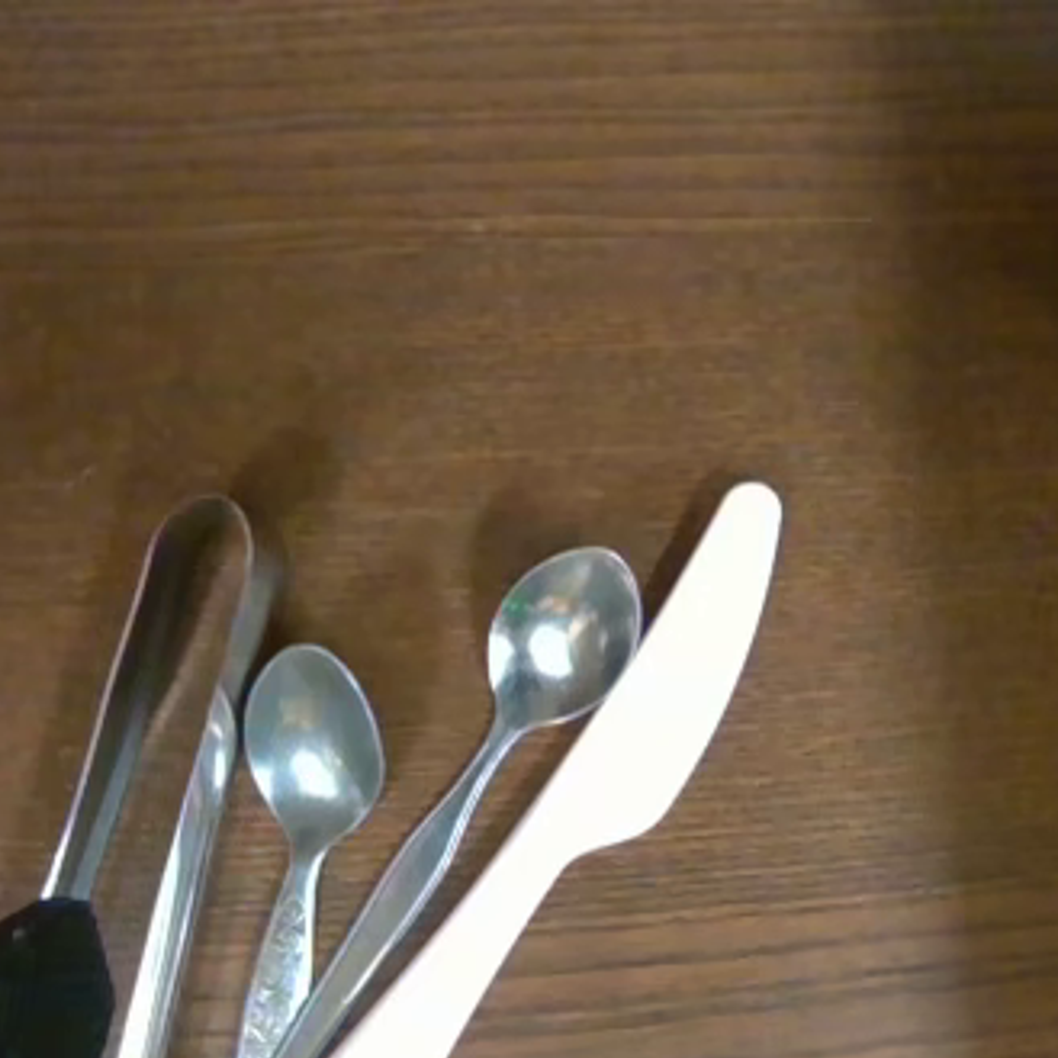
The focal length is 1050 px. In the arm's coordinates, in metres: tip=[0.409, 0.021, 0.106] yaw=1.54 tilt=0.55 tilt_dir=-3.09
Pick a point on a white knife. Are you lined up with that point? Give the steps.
White knife: pixel (615, 786)
Where the gripper would land: (627, 806)
Offset right in the image ≈ -0.003 m
Offset up in the image ≈ 0.004 m
Image right, in the arm's axes = (cos(yaw), sin(yaw)) = (cos(1.54), sin(1.54)) = (0.031, 1.000)
Image up, in the arm's axes = (-sin(yaw), cos(yaw)) = (-1.000, 0.031)
Move = offset right * image right + offset up * image up = -0.003 * (0.031, 1.000) + 0.004 * (-1.000, 0.031) = (-0.004, -0.003) m
New position = tip + move = (0.409, 0.021) + (-0.004, -0.003) = (0.405, 0.018) m
Length of the move = sqrt((-0.004)^2 + (-0.003)^2) = 0.005 m
Lined up (within 0.02 m)? 0.005 < 0.02, so yes
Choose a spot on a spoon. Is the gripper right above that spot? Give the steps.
Spoon: pixel (307, 734)
Where the gripper would land: (627, 806)
Offset right in the image ≈ -0.059 m
Offset up in the image ≈ 0.014 m
Image right, in the arm's axes = (cos(yaw), sin(yaw)) = (cos(1.54), sin(1.54)) = (0.031, 1.000)
Image up, in the arm's axes = (-sin(yaw), cos(yaw)) = (-1.000, 0.031)
Move = offset right * image right + offset up * image up = -0.059 * (0.031, 1.000) + 0.014 * (-1.000, 0.031) = (-0.016, -0.059) m
New position = tip + move = (0.409, 0.021) + (-0.016, -0.059) = (0.393, -0.038) m
Length of the move = sqrt((-0.016)^2 + (-0.059)^2) = 0.061 m
Lined up (within 0.02 m)? 0.061 >= 0.02, so no
